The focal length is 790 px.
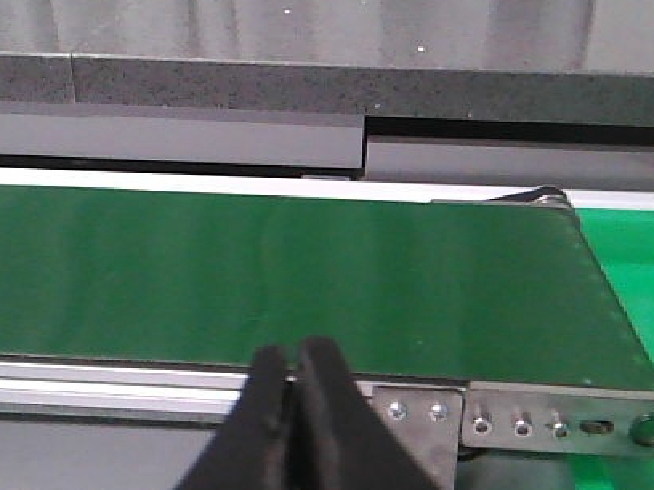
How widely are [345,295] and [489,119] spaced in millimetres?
281

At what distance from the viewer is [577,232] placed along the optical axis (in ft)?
1.338

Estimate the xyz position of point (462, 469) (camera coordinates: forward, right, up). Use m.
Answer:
(0.358, 0.059, -0.098)

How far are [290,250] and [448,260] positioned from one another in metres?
0.075

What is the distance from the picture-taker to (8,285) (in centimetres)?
34.4

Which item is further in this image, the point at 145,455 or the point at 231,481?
the point at 145,455

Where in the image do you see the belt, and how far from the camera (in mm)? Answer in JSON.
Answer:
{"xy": [181, 273], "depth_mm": 359}

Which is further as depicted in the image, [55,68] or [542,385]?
[55,68]

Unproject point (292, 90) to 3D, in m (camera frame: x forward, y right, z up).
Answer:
(0.575, -0.025, 0.114)

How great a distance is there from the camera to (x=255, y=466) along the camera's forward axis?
82 millimetres

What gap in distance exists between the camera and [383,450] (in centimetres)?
8.5

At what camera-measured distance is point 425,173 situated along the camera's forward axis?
62.4 centimetres

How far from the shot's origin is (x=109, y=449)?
1.183 feet

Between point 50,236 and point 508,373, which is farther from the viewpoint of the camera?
point 50,236

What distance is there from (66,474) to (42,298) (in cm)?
7.7

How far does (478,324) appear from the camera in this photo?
0.333 m

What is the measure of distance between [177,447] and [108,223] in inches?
4.56

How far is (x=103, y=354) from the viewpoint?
30.7cm
